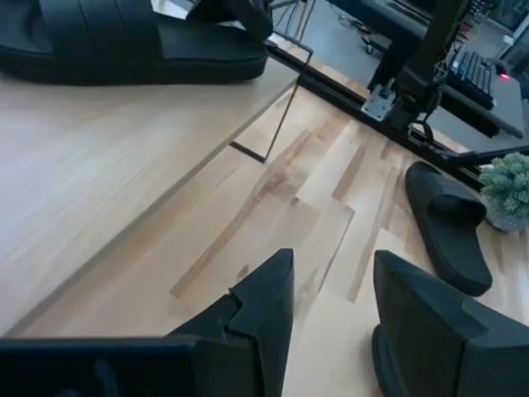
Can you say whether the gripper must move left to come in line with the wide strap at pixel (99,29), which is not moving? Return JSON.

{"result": true}

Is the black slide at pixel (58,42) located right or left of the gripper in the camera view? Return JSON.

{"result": "left"}

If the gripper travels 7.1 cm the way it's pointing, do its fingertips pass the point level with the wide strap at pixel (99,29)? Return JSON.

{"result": false}

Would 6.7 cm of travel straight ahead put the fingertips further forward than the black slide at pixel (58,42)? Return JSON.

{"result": false}

